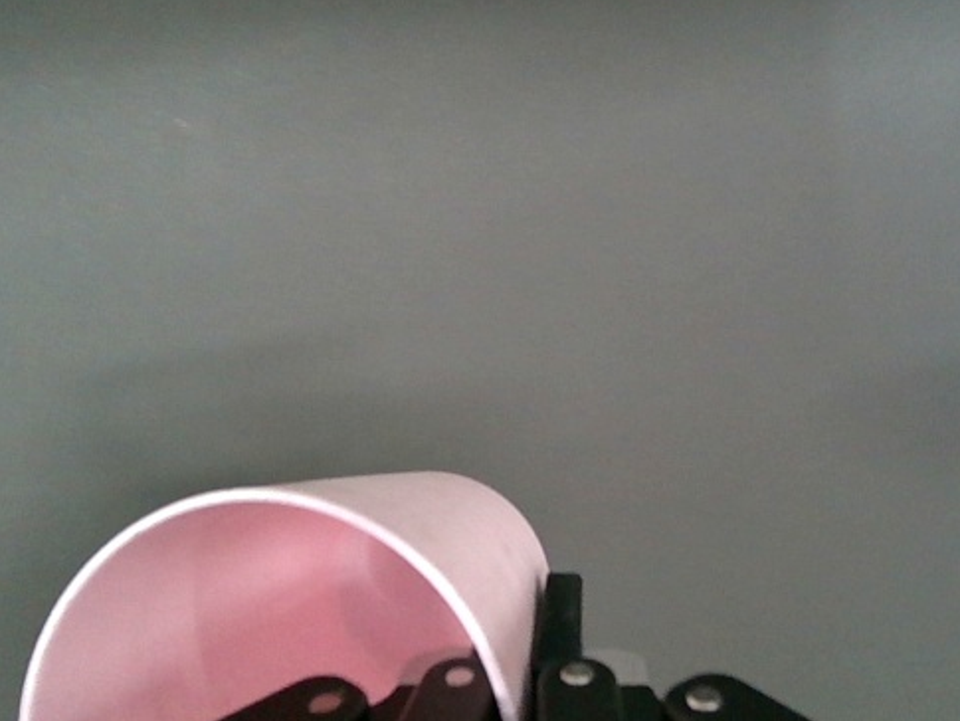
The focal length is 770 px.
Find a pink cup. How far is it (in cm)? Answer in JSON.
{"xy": [234, 595], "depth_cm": 17.5}
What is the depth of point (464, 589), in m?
0.124
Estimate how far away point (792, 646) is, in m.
0.607
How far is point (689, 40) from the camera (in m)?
0.510
